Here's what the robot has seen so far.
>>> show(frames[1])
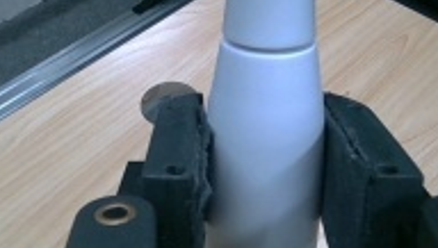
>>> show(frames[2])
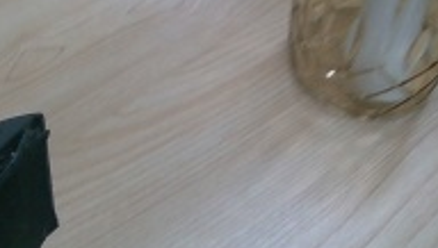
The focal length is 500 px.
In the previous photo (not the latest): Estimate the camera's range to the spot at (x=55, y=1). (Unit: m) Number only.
1.423
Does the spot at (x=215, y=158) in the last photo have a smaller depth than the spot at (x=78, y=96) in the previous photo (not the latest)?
yes
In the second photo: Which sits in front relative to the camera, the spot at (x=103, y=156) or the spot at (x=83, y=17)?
spot at (x=103, y=156)
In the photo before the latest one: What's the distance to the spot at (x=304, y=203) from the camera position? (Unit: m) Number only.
0.094
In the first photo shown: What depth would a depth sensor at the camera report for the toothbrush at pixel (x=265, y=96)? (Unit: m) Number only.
0.085
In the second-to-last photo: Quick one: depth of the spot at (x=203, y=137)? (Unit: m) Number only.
0.091
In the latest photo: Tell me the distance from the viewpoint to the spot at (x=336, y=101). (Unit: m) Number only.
0.219
